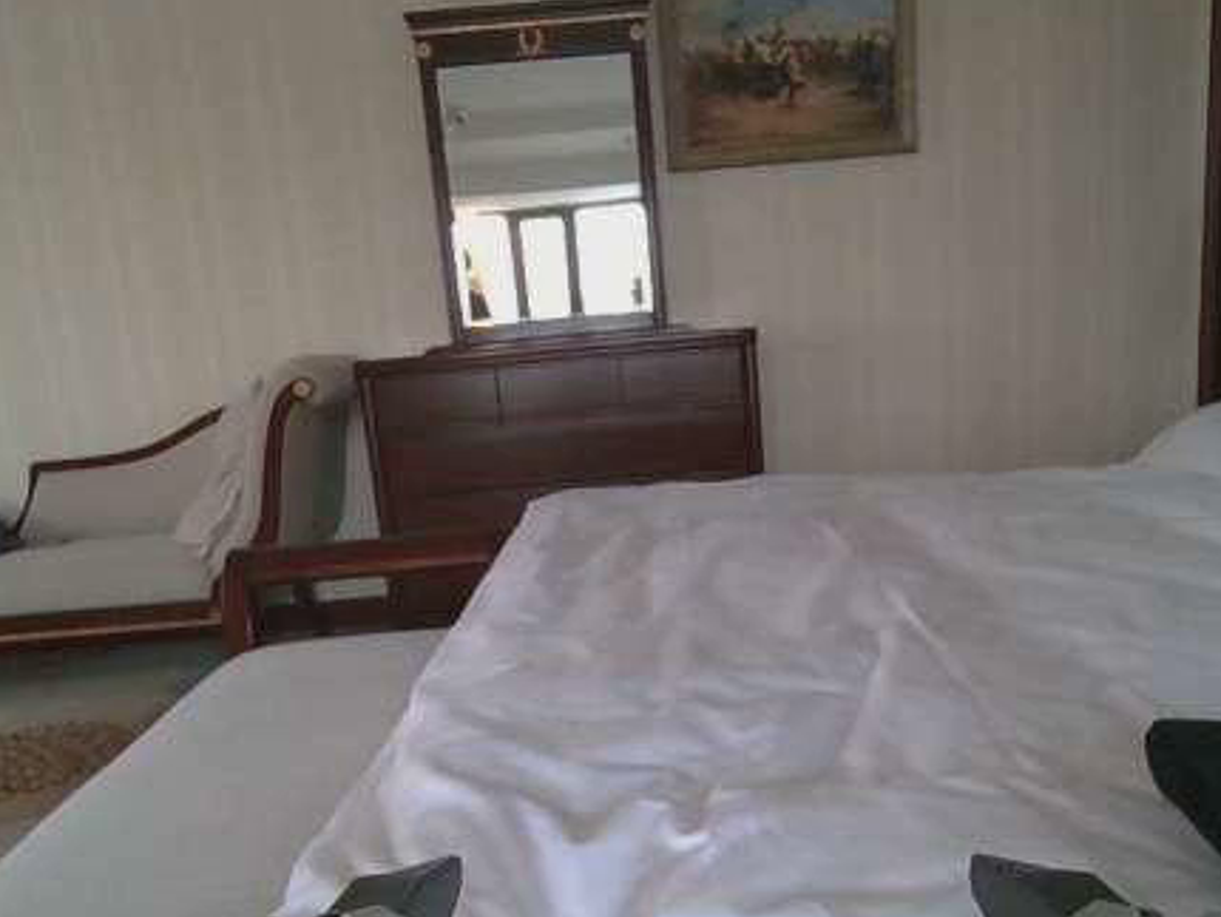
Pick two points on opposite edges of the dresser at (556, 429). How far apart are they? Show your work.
True size: about 112.9 cm
Endpoints: (370, 447), (755, 410)
Size in the image = sqrt((755 - 370)^2 + (447 - 410)^2) = 387 px
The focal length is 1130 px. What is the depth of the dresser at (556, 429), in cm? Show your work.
Depth = focal length * true size / size in the image = 1130 * 112.9 / 387 = 329.7 cm
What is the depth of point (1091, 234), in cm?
369.5
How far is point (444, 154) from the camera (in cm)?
349.6
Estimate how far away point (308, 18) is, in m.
3.430
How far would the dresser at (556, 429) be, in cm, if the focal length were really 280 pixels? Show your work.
Depth = focal length * true size / size in the image = 280 * 112.9 / 387 = 81.7 cm
